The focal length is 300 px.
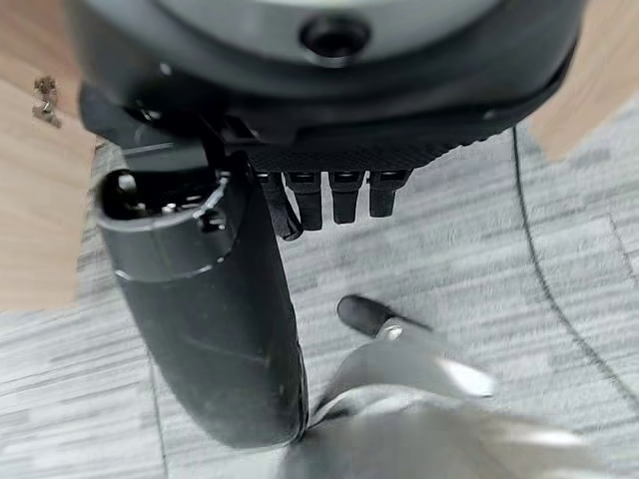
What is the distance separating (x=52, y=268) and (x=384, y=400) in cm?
77.2

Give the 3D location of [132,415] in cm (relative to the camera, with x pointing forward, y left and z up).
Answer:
(65.1, 40.5, -36.0)

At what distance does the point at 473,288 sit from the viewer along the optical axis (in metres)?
0.551

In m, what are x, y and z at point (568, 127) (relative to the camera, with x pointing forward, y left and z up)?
(0.408, -0.337, 0.165)

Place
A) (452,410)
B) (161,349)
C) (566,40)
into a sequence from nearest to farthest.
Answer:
1. (566,40)
2. (161,349)
3. (452,410)

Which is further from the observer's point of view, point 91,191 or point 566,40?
point 91,191

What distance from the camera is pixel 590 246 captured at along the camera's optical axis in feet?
1.725

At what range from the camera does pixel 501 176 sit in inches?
22.17

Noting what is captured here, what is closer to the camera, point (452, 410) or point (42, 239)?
point (452, 410)

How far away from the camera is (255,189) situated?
0.065 meters

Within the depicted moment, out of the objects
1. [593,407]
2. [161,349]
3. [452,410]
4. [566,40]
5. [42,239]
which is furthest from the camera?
[42,239]

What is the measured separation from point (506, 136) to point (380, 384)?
1.925 feet

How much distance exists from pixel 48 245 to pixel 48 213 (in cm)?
6.9

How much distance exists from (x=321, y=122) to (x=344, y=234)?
553 millimetres

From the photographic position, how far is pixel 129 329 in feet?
2.229

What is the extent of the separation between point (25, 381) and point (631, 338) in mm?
1276

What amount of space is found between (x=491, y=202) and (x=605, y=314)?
267 mm

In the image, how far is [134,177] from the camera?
2.27 inches

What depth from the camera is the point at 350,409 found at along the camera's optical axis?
167 millimetres

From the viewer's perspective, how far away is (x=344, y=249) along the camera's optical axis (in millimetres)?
602

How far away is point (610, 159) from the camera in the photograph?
0.531 meters

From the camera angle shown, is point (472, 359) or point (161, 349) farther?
point (472, 359)

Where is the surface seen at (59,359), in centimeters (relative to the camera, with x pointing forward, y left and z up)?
(70.9, 61.6, -26.2)
